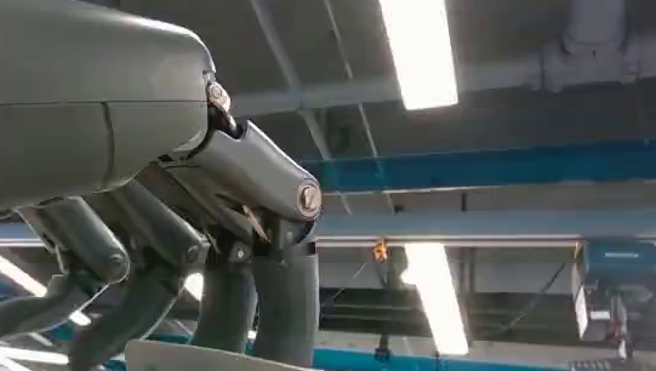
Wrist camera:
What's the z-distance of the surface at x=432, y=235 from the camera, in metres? 2.567
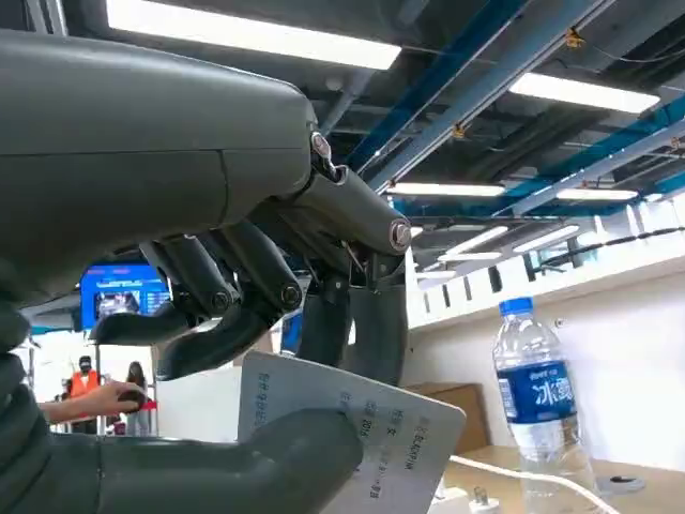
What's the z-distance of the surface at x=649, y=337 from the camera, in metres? 0.565
